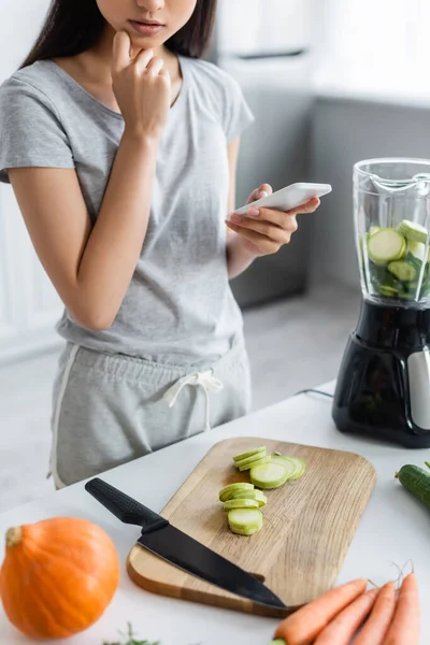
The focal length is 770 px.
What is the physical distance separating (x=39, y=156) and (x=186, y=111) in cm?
29

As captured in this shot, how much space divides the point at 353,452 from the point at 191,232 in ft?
1.29

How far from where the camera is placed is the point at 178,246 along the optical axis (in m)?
1.13

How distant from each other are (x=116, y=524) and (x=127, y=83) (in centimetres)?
54

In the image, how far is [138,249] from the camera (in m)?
1.02

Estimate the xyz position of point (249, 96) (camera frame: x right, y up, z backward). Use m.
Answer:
(0.15, 0.97, -3.29)

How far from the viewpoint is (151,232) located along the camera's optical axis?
1.10m

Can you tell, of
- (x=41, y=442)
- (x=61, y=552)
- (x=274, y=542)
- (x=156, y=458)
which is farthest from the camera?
(x=41, y=442)

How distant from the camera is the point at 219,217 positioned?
1180mm

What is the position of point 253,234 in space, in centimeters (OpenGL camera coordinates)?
(5, 12, -105)

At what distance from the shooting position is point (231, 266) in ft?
4.04

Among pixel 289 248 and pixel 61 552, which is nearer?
pixel 61 552

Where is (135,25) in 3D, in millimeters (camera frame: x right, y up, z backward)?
(-101, 380, -982)

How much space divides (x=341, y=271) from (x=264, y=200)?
2816mm

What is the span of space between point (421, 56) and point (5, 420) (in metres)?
2.26

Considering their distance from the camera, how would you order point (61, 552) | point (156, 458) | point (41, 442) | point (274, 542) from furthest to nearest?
point (41, 442), point (156, 458), point (274, 542), point (61, 552)

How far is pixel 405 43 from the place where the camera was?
3309mm

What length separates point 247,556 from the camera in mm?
778

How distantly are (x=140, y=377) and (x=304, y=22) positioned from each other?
2766 mm

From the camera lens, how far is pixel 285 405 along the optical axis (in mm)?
1156

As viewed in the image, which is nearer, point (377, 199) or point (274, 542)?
point (274, 542)

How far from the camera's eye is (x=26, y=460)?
2.34 meters

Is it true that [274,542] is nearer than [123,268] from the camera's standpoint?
Yes
